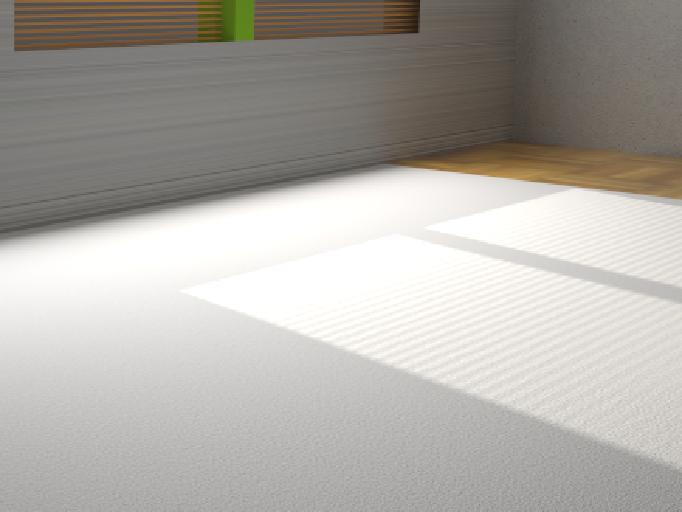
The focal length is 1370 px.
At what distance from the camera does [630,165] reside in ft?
23.7

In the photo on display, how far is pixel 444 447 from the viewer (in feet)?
9.57

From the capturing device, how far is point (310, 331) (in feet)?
12.4

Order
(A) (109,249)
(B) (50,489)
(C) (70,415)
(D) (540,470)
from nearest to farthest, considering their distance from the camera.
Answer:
(B) (50,489)
(D) (540,470)
(C) (70,415)
(A) (109,249)

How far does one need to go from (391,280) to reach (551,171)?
271cm

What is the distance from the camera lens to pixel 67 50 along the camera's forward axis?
202 inches

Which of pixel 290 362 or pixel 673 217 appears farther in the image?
pixel 673 217

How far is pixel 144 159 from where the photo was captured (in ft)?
18.3

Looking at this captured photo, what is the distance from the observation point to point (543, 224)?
5.48 metres

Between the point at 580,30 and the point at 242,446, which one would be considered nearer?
the point at 242,446

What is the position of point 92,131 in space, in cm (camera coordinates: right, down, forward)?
(-97, -48, 530)

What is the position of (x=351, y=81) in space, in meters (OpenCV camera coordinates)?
(0.05, -0.86, 6.70)

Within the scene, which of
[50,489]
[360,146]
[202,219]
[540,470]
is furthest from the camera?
[360,146]

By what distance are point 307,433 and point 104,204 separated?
2.65m

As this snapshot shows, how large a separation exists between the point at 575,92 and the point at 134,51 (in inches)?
129

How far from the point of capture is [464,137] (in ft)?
25.2

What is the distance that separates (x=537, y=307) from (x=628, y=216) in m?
1.72

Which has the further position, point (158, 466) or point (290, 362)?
point (290, 362)

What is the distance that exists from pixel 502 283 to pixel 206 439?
5.70 feet

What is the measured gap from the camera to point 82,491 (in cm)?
262

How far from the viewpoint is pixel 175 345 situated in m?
3.61

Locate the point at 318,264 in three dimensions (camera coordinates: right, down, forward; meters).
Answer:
(-0.08, 0.03, 4.63)

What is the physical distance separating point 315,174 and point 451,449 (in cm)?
375
